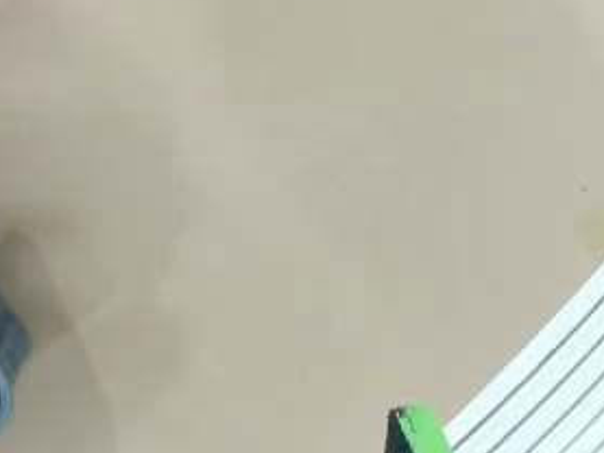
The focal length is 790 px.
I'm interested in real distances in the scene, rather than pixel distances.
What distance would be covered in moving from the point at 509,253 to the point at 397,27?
6.72 inches

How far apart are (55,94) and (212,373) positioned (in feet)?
0.678

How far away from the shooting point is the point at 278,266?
50.7 cm

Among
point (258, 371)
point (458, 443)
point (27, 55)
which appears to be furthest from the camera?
point (458, 443)

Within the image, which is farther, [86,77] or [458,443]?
[458,443]

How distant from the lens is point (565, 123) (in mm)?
535

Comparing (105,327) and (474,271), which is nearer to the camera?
(105,327)

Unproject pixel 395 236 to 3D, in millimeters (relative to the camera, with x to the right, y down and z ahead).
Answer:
(62, 7, 519)

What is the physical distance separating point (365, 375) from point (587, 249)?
184 millimetres

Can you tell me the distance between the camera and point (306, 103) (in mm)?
502

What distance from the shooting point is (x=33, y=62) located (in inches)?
18.51

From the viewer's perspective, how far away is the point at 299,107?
0.501 metres

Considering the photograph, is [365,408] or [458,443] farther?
[458,443]

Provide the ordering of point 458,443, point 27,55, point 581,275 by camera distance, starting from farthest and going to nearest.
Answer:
point 458,443 > point 581,275 > point 27,55

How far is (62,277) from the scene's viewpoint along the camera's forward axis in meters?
0.485

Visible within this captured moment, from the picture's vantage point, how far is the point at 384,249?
1.701ft

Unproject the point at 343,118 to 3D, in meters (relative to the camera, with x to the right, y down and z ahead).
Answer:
(0.028, -0.069, 0.507)

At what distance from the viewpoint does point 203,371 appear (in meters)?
0.505

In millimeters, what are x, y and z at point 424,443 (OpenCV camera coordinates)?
(20, 35, 123)

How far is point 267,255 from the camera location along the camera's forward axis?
0.505 metres

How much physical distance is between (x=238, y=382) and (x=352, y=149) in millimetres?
168

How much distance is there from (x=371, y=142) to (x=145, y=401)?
0.224m

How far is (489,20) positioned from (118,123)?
0.259 metres
